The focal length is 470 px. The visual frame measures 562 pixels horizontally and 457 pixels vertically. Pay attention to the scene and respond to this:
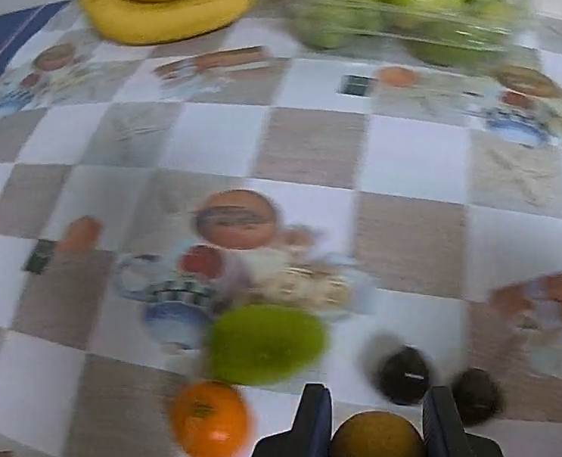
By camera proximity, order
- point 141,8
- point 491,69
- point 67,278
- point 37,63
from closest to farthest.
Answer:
point 67,278, point 491,69, point 141,8, point 37,63

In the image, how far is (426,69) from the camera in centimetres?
32.4

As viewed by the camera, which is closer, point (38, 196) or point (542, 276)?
point (542, 276)

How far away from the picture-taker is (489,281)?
0.227m

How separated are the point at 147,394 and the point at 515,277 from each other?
20.4 centimetres

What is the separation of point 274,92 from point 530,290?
0.704 ft

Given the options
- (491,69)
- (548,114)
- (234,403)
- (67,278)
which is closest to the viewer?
(234,403)

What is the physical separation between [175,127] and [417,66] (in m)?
0.182

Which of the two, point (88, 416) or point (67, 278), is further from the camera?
point (67, 278)

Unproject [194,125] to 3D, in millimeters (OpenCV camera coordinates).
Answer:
(-61, -71, 314)

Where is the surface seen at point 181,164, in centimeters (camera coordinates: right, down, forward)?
(-6.6, -4.2, 29.7)

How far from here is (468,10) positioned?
11.78 inches

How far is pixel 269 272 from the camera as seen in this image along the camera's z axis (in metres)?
0.248

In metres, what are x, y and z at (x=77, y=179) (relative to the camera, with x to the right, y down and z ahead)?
(-0.144, -0.036, 0.304)

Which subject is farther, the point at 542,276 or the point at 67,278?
the point at 67,278

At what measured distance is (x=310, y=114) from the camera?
30.5 centimetres

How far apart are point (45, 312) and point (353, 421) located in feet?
0.719

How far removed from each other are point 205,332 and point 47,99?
10.78 inches

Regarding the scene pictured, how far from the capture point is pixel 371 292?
23.4 cm

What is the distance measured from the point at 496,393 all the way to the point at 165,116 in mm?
277

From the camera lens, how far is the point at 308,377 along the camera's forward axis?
21.5 centimetres

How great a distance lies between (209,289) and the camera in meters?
0.247

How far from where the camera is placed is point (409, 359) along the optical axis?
0.192m
